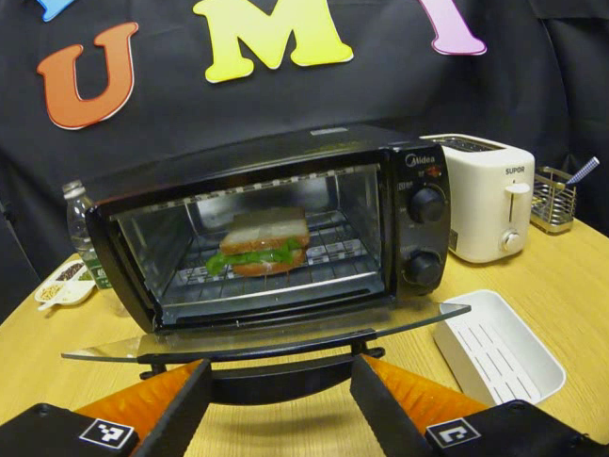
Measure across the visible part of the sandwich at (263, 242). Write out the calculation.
Actual size ≈ 10.5 cm
Edges: (218, 251), (309, 235)
Size in the image = sqrt((309 - 218)^2 + (251 - 235)^2) = 92 px
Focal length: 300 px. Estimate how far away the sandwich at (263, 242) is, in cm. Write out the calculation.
Distance = focal length * actual size / size in the image = 300 * 10.5 / 92 = 34.2 cm
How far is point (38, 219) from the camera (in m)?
0.661
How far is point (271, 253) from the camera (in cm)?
32.9
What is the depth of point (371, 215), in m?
0.293
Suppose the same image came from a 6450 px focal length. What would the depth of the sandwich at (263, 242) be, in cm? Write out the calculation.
Distance = focal length * actual size / size in the image = 6450 * 10.5 / 92 = 736.1 cm
